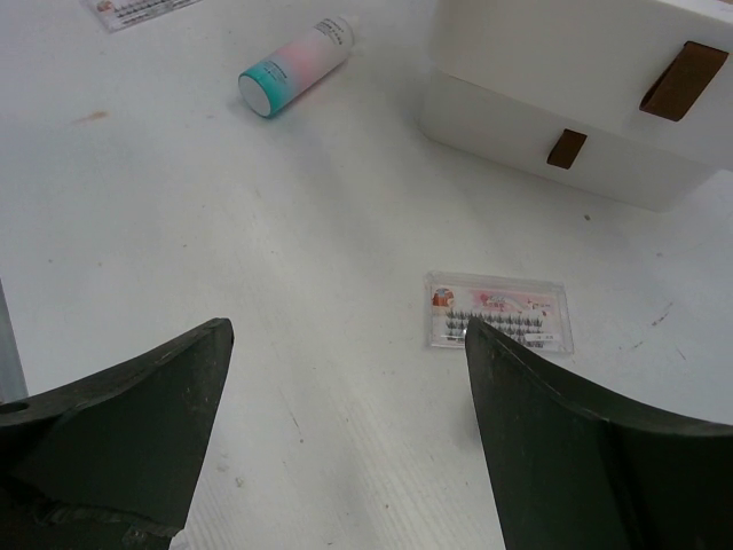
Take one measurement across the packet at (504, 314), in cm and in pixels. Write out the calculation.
True span ≈ 12.3 cm
Endpoints: (425, 309), (568, 319)
Span in pixels = √((568 - 425)² + (319 - 309)²) = 143 px
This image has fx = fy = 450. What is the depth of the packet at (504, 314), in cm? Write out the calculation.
Distance from the camera = focal length × true span / span in pixels = 450 × 12.3 / 143 = 38.7 cm
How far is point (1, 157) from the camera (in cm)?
39.0
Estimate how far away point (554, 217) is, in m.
0.42
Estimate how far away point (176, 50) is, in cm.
46.9
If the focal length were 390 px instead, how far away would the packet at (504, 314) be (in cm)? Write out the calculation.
Distance from the camera = focal length × true span / span in pixels = 390 × 12.3 / 143 = 33.5 cm
